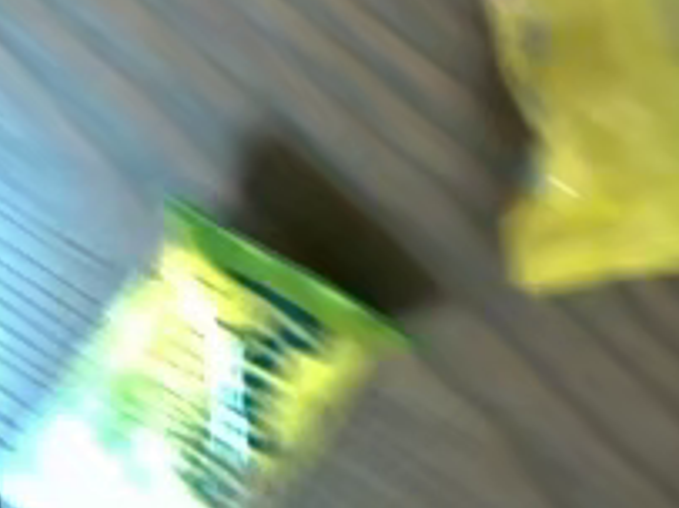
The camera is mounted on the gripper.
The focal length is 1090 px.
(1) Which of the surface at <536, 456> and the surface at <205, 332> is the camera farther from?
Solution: the surface at <536, 456>
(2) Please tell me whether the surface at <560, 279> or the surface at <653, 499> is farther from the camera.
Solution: the surface at <653, 499>
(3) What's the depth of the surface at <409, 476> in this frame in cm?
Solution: 24.0 centimetres
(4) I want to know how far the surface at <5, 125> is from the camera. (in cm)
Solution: 22.3 centimetres
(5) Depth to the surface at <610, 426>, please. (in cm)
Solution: 23.9 centimetres
